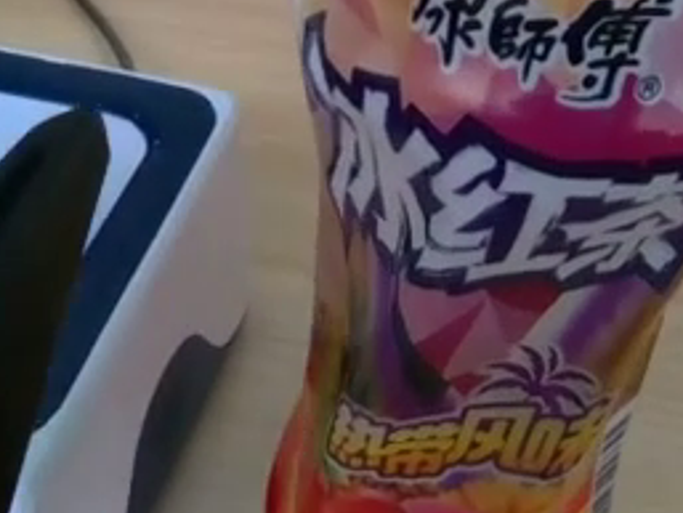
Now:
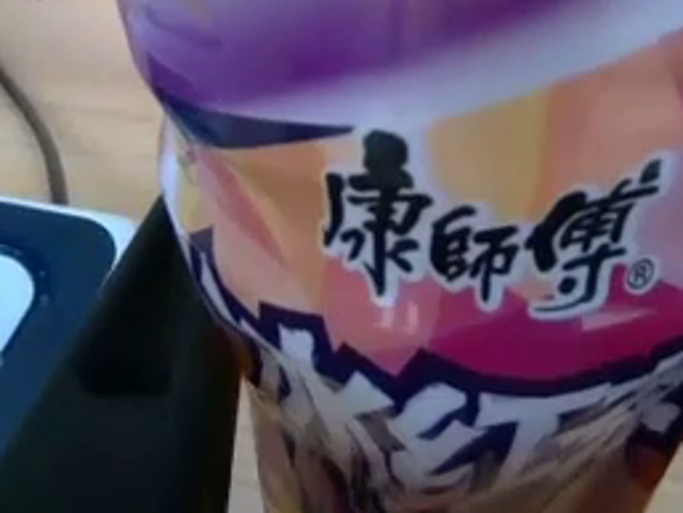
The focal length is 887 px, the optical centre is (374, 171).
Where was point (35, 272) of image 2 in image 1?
[148, 131]
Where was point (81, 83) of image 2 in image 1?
[145, 1]
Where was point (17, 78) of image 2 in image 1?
out of view
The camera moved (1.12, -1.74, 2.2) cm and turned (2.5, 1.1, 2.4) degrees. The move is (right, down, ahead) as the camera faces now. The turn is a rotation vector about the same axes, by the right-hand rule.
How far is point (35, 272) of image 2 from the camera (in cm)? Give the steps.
Same point in image 1: (148, 131)
Lens distortion: small
Without the rotation = (148, 131) rotated by (-2.5, -1.1, -2.4) degrees = (129, 180)
Disparity in x = 129 - 35 = 94 px
Pixels from centre = 129 - 374 = -245 px
Depth = (focal length * move right - pixels from centre * move ahead) / disparity = (887 * 1.12 - (-245) * 2.2) / 94 = (993.44 - (-539)) / 94 = 1532.44 / 94 = 16.3 cm
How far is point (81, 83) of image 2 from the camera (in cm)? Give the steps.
Same point in image 1: (145, 1)
Lens distortion: small
Without the rotation = (145, 1) rotated by (-2.5, -1.1, -2.4) degrees = (122, 50)
Disparity in x = 122 - 81 = 41 px
Pixels from centre = 122 - 374 = -252 px
Depth = (focal length * move right - pixels from centre * move ahead) / disparity = (887 * 1.12 - (-252) * 2.2) / 41 = (993.44 - (-554.4)) / 41 = 1547.84 / 41 = 37.8 cm
